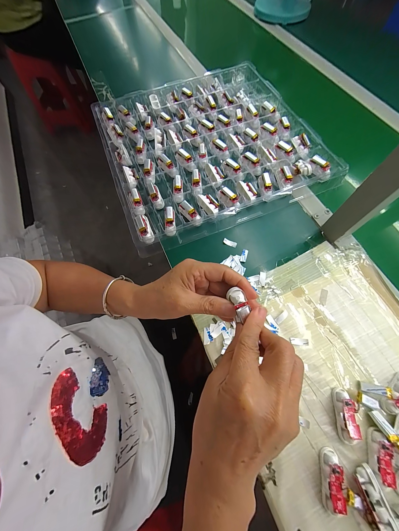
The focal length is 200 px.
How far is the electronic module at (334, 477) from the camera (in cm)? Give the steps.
Edges: (331, 448), (335, 515)
Actual span ≈ 8.4 cm
Apparent span = √((335 - 331)² + (515 - 448)²) = 67 px
Distance from the camera = focal length × actual span / apparent span = 200 × 8.4 / 67 = 25.1 cm
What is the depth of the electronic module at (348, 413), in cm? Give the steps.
Edges: (342, 388), (351, 444)
Actual span ≈ 7.8 cm
Apparent span = √((351 - 342)² + (444 - 388)²) = 57 px
Distance from the camera = focal length × actual span / apparent span = 200 × 7.8 / 57 = 27.4 cm
